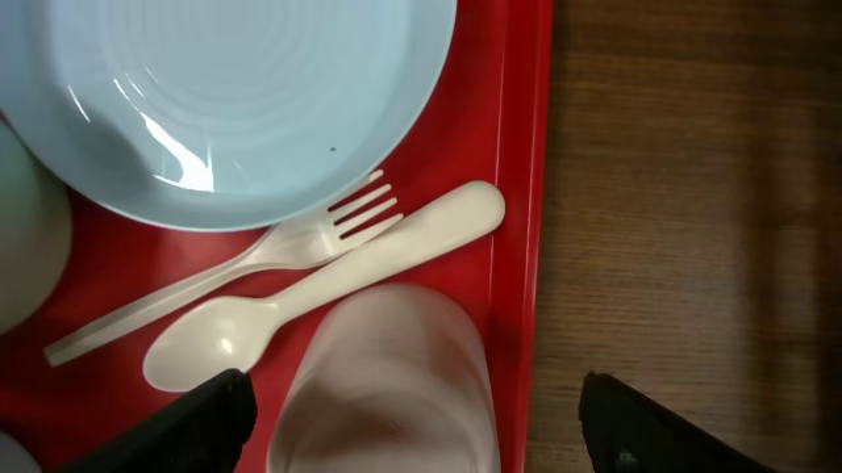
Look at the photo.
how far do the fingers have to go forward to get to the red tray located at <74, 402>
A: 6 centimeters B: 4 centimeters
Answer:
A: 6 centimeters
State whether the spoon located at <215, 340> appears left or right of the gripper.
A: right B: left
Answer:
B: left
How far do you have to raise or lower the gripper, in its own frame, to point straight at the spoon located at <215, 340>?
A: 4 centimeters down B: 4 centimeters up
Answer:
A: 4 centimeters down
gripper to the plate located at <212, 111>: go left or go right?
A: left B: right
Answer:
A: left
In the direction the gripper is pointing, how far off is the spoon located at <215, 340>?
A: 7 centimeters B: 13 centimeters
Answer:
A: 7 centimeters
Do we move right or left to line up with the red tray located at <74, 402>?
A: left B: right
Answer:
A: left
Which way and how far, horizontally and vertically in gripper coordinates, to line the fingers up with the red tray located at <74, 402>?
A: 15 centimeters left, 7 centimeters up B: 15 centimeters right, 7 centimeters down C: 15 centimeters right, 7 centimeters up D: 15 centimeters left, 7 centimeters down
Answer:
D: 15 centimeters left, 7 centimeters down
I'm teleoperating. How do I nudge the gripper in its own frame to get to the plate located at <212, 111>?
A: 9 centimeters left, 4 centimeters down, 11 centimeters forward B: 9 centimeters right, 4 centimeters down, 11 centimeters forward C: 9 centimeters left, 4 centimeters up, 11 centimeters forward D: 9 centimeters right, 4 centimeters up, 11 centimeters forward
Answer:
C: 9 centimeters left, 4 centimeters up, 11 centimeters forward
